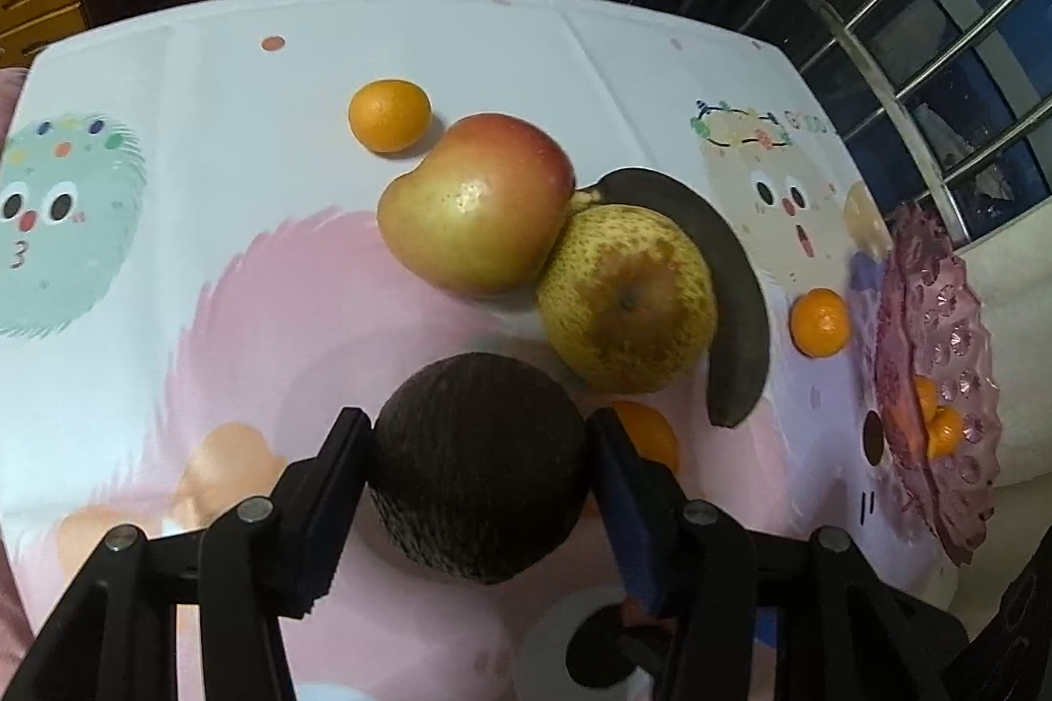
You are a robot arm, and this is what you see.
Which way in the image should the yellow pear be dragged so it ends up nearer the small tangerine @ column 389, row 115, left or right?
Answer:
Left
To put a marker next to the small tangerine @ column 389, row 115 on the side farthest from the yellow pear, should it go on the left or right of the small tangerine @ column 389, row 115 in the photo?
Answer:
Left
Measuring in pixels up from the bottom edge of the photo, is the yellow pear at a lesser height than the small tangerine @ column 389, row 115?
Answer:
Yes
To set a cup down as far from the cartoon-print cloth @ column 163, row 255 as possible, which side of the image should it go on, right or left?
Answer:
Right
